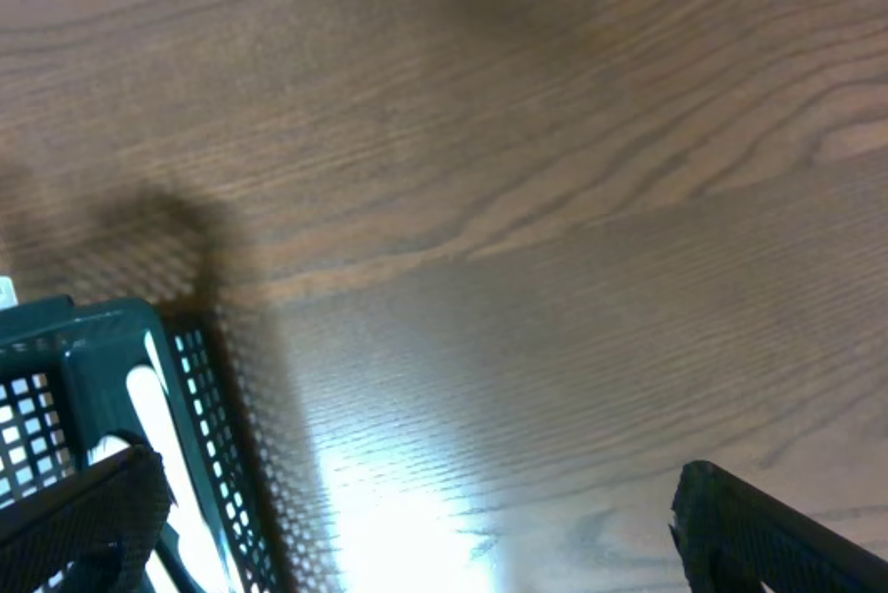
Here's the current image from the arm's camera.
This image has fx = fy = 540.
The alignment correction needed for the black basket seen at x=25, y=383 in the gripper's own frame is 23.5 cm left and 10.9 cm down.
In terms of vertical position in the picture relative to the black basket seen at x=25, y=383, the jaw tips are further down.
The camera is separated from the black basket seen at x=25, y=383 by 32.1 cm.
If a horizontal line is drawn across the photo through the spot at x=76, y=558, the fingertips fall above it.
